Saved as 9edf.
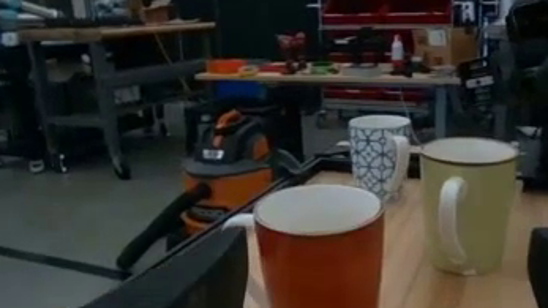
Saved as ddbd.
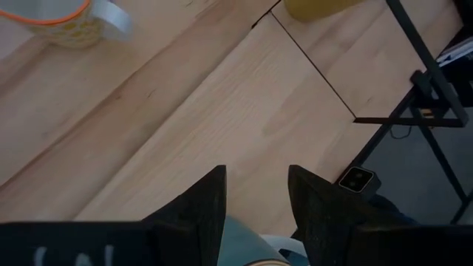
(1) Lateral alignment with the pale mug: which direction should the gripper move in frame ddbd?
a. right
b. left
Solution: b
